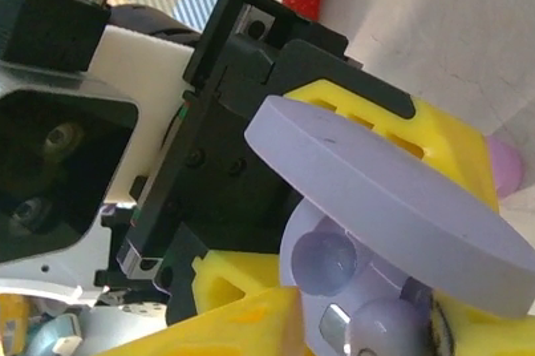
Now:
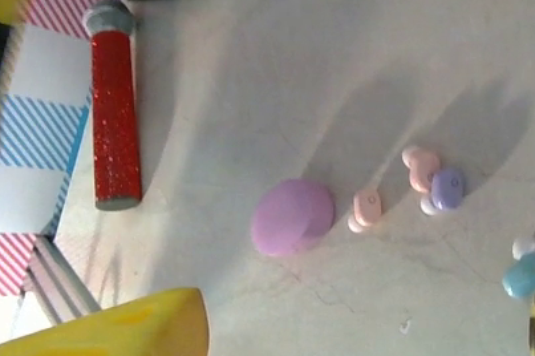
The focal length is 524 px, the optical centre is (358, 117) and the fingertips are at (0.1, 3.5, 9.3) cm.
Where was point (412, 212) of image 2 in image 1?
out of view
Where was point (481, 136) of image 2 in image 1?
out of view
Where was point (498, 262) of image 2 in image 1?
out of view
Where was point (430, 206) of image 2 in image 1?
out of view
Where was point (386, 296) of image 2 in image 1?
out of view
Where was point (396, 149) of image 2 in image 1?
out of view
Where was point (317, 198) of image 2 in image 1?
[506, 161]
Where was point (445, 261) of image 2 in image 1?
out of view
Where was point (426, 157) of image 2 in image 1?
out of view
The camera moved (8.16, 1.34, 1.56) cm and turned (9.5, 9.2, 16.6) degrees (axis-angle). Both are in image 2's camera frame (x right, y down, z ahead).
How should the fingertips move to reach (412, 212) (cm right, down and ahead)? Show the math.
Same point in image 1: out of view, so can't triangulate
Estimated depth ~ 28.8 cm
Right of the camera = (x - centre x) * depth / focal length = (412 - 358) * 28.8 / 524 = 3.0 cm
Down from the camera = (y - centre y) * depth / focal length = (212 - 117) * 28.8 / 524 = 5.2 cm
Offset = (right, down, depth) - fingertips = (3.0, 5.2, 28.8) - (0.1, 3.5, 9.3) = (2.9, 1.7, 19.5) cm
Is that point where the fingertips would close? no
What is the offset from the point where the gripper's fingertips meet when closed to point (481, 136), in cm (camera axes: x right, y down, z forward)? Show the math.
Same point in image 1: out of view, so can't triangulate
Estimated depth ~ 26.8 cm
Right of the camera = (x - centre x) * depth / focal length = (481 - 358) * 26.8 / 524 = 6.3 cm
Down from the camera = (y - centre y) * depth / focal length = (136 - 117) * 26.8 / 524 = 1.0 cm
Offset = (right, down, depth) - fingertips = (6.3, 1.0, 26.8) - (0.1, 3.5, 9.3) = (6.2, -2.5, 17.5) cm
Is that point where the fingertips would close? no
